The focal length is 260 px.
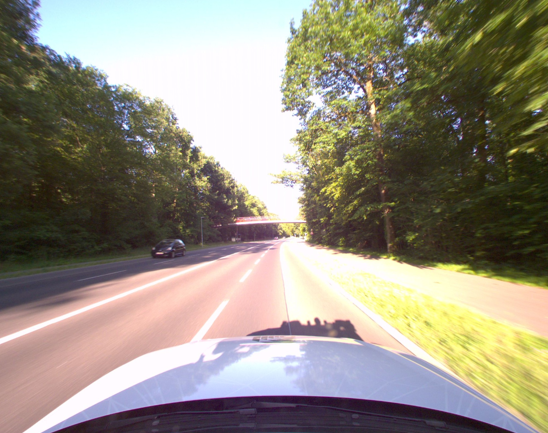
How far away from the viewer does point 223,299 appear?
6.32 meters

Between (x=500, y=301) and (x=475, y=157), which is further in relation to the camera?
(x=475, y=157)

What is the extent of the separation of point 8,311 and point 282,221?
68223 millimetres

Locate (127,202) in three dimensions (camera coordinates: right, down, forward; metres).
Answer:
(-13.57, -1.23, 24.31)

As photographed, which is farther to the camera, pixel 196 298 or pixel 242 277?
pixel 242 277

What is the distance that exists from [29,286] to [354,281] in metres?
10.3

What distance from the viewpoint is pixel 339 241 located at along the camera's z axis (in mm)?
33014

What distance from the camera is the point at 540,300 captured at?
18.4ft

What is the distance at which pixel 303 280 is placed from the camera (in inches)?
349

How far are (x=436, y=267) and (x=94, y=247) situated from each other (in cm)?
2465

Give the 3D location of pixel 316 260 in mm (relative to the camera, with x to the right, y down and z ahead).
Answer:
(2601, 2666, 16082)

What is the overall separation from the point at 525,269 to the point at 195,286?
10974 millimetres

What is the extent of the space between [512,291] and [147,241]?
120 feet

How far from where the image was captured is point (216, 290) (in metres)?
7.29

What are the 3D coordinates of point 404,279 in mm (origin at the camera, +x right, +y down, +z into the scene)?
(4276, 2071, 8600)

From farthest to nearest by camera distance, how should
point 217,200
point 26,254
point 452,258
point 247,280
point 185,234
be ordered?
1. point 217,200
2. point 185,234
3. point 26,254
4. point 452,258
5. point 247,280

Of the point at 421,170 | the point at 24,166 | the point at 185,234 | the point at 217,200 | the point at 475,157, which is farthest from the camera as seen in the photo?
the point at 217,200

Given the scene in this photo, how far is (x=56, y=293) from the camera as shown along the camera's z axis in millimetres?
7008

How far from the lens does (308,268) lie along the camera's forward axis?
1221 centimetres

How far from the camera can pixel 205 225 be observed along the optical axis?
173 feet

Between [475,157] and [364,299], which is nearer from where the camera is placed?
[364,299]

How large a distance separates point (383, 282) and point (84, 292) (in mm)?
8588

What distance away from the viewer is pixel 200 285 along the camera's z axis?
806 centimetres
